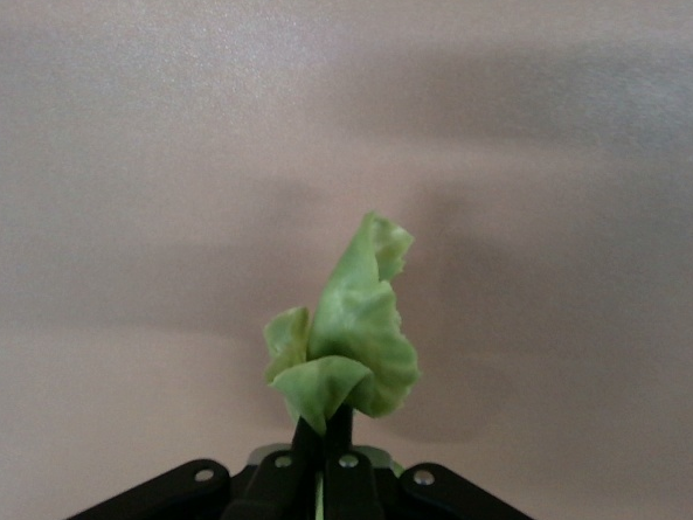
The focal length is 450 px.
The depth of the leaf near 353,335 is 134 millimetres.
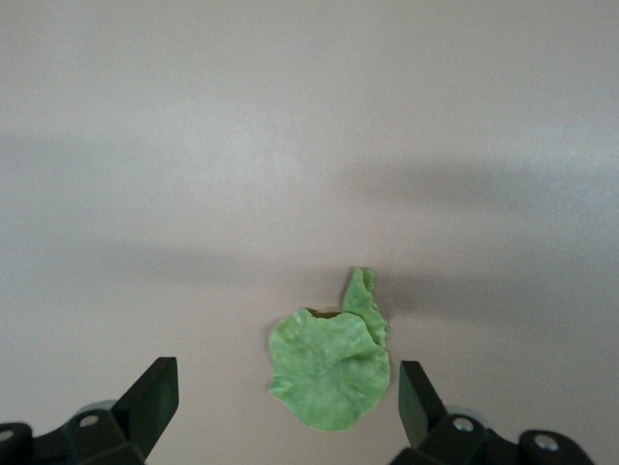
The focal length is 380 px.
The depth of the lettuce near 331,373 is 317 millimetres.
